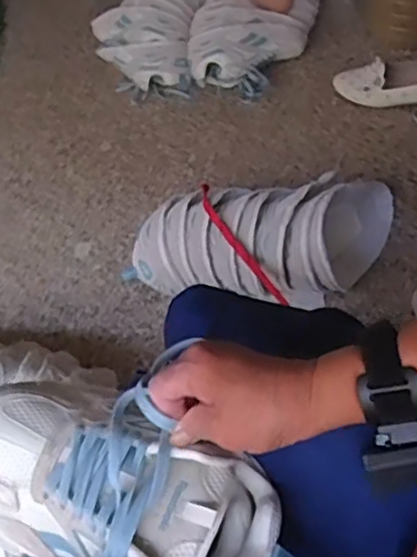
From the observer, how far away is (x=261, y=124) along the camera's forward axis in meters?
1.201

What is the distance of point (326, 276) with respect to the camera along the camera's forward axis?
0.924 meters

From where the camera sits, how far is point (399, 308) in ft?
3.121

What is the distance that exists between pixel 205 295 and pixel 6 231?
736 millimetres

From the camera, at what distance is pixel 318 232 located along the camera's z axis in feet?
2.980

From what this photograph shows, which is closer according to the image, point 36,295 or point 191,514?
point 191,514

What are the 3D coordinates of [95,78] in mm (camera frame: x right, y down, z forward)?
(-240, -427, 1363)

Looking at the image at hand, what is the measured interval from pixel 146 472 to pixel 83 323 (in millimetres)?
649

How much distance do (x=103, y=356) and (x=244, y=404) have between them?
0.671 meters

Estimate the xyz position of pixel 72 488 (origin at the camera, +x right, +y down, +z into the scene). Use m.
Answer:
(-0.085, 0.133, 0.423)

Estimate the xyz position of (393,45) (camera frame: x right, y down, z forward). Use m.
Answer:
(0.367, -0.464, 1.219)

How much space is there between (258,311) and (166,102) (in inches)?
32.77

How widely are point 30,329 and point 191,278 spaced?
0.290 metres

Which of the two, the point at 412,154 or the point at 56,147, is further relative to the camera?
the point at 56,147

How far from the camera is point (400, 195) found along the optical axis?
41.41 inches

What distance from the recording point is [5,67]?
4.765 feet

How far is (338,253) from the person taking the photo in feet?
3.170

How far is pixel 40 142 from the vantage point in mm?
1293

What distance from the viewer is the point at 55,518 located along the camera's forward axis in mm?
427

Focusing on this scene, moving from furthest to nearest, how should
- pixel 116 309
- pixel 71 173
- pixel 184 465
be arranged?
pixel 71 173 → pixel 116 309 → pixel 184 465

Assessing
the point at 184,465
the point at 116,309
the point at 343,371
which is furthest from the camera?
the point at 116,309

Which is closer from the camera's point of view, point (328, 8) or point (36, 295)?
point (36, 295)

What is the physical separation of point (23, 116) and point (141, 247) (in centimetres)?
55.1
